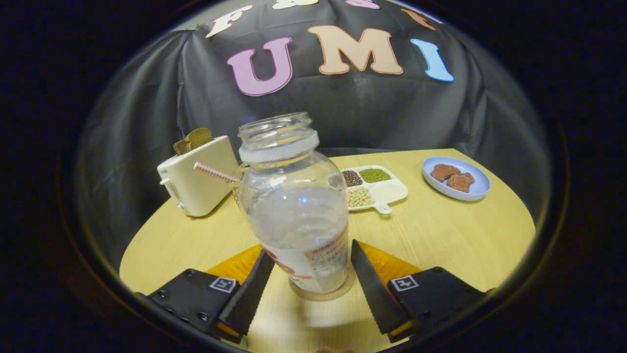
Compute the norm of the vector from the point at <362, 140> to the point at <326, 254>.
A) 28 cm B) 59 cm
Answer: B) 59 cm
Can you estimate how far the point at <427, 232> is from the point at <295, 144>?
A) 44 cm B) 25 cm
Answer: B) 25 cm
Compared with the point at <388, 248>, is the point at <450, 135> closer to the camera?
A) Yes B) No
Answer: B) No
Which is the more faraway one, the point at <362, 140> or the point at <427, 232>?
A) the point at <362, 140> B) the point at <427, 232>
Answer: A) the point at <362, 140>
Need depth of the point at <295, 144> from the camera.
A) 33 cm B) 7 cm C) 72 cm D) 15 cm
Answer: B) 7 cm
